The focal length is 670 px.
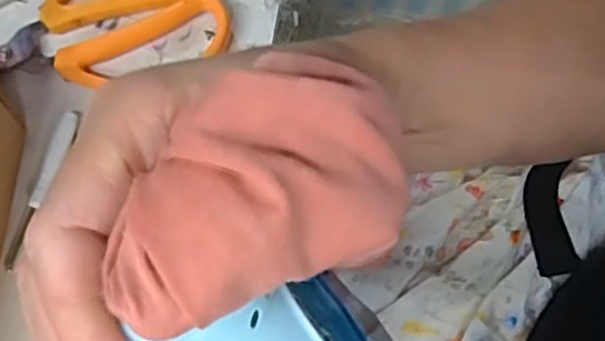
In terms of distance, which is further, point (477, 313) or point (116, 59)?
point (477, 313)

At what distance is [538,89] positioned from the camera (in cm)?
26.2

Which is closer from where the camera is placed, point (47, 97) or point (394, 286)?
point (47, 97)

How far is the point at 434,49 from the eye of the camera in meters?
0.24

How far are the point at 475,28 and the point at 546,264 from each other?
24.9 centimetres

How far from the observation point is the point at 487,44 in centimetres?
25.4

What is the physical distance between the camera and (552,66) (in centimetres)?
26.5

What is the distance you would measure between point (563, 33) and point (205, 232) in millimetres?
197

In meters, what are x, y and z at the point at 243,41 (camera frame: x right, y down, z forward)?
(-0.033, -0.072, 0.371)

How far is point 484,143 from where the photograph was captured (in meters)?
0.26

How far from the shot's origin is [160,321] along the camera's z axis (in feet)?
0.45

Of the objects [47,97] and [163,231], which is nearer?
[163,231]

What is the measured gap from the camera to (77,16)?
36.6 cm

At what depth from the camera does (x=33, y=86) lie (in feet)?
1.17

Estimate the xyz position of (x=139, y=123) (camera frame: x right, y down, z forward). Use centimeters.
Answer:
(-4.0, -1.1, 16.4)

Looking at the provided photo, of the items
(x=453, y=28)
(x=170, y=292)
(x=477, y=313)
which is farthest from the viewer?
(x=477, y=313)

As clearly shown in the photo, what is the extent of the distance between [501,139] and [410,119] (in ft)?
0.17

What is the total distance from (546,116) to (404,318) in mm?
213

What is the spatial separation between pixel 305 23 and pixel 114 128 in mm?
238

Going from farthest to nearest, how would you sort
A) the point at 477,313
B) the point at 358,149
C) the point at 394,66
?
the point at 477,313
the point at 394,66
the point at 358,149

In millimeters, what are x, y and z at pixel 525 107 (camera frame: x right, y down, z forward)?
(87, -25, 261)

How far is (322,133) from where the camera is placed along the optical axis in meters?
0.16

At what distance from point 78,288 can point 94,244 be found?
0.036 feet
